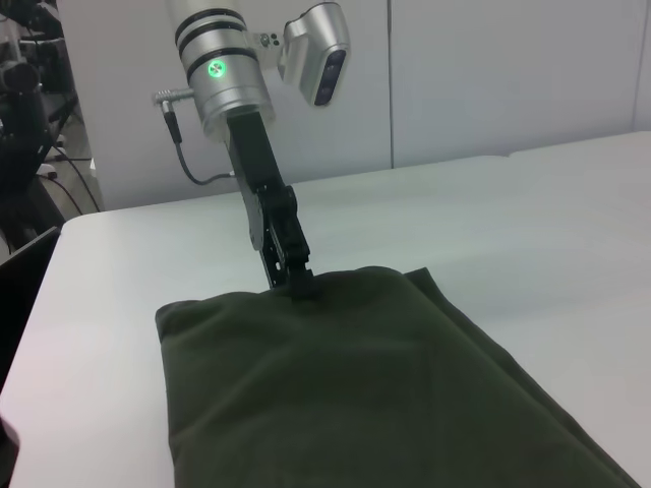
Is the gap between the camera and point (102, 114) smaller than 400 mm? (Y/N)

N

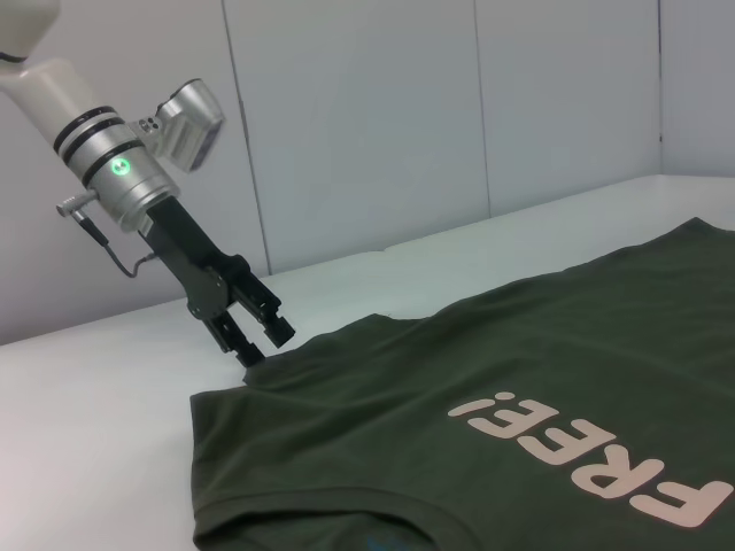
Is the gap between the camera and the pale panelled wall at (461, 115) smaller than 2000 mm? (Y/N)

Y

